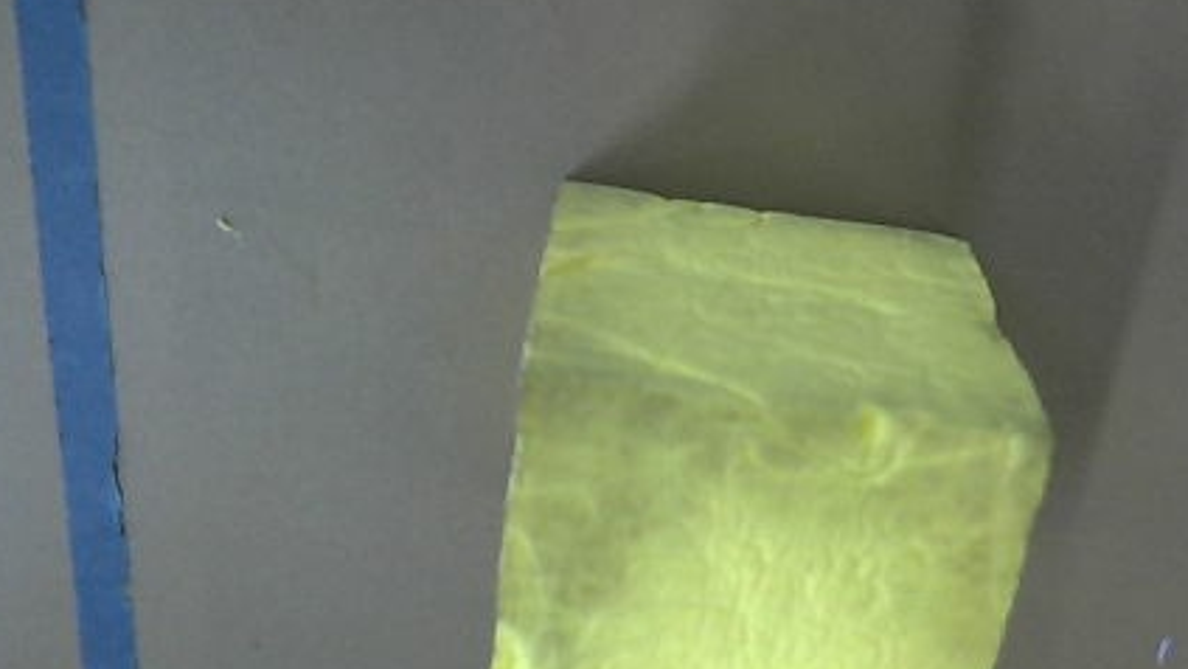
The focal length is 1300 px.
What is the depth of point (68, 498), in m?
0.220
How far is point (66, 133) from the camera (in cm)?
19.2
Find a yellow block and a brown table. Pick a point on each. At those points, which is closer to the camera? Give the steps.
Yellow block: pixel (759, 549), depth ~ 15.0 cm
Brown table: pixel (346, 161), depth ~ 19.3 cm
Comparison: 15.0 < 19.3
Answer: yellow block
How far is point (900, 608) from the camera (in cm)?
15.2
